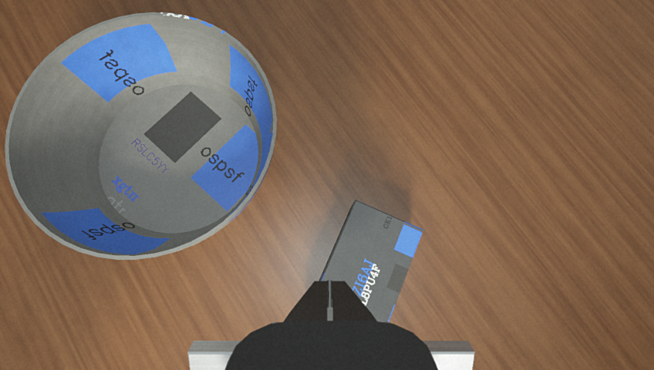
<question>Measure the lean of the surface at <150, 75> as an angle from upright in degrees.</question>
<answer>22</answer>
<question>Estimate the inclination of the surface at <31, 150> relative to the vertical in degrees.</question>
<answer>13</answer>
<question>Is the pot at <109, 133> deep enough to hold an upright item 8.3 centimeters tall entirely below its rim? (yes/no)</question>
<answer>No.</answer>
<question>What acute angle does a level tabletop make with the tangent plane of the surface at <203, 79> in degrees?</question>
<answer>67</answer>
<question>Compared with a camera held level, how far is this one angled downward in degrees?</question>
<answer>76</answer>
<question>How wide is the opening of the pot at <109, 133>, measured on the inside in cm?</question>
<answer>13.3</answer>
